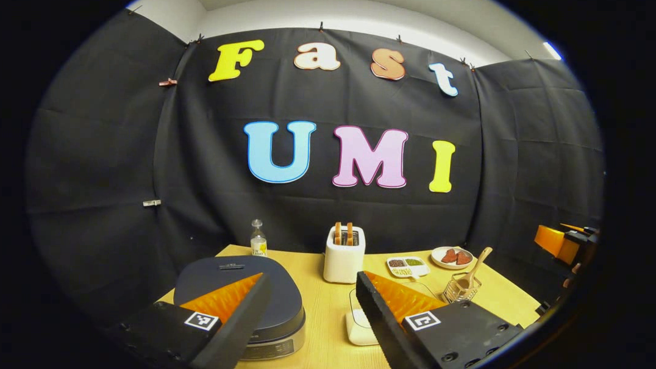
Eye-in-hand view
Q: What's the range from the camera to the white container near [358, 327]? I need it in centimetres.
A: Maybe 34.5 centimeters.
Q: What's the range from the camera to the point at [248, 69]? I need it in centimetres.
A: Estimated at 79.2 centimeters.
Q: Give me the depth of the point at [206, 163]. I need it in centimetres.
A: Its depth is about 78.4 centimeters.
